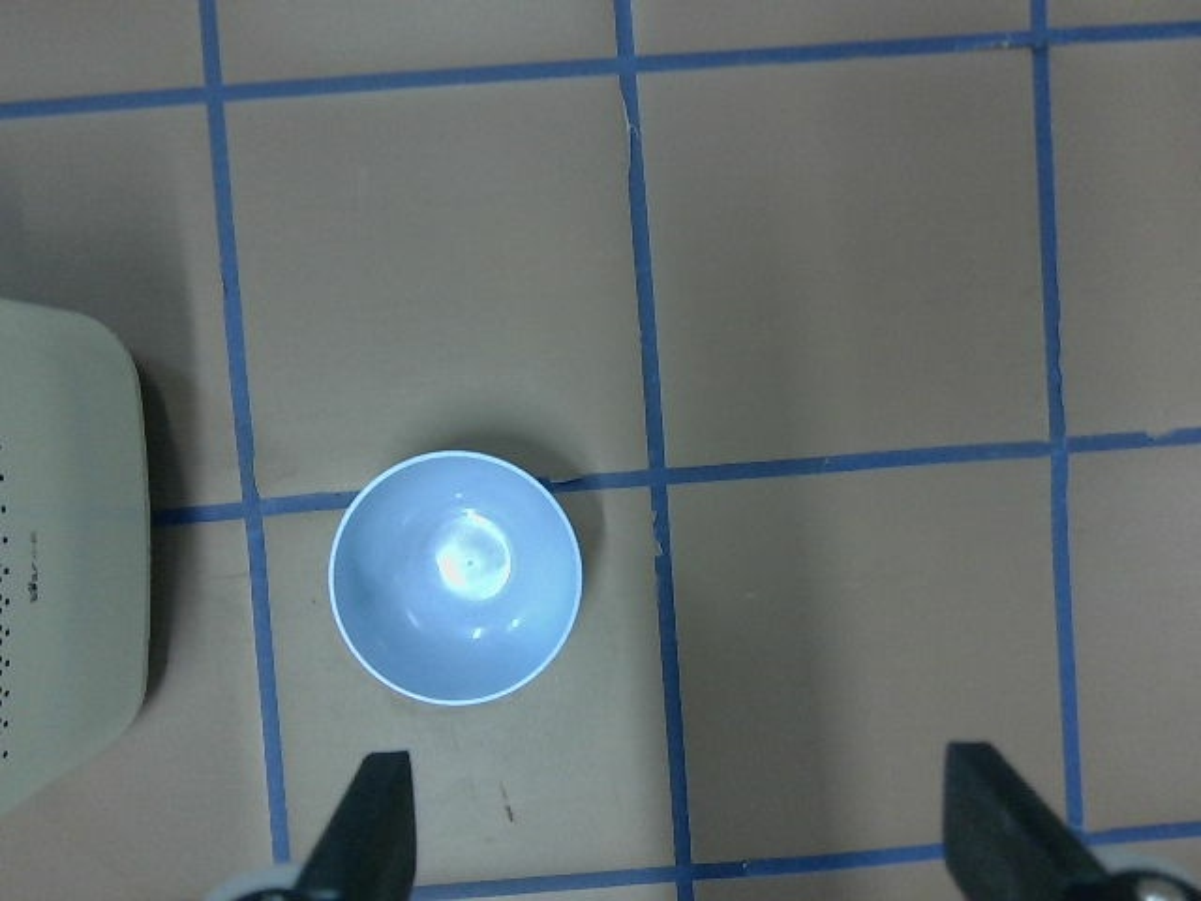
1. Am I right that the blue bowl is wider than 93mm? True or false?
True
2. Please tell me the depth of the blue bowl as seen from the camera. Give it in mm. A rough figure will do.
519mm
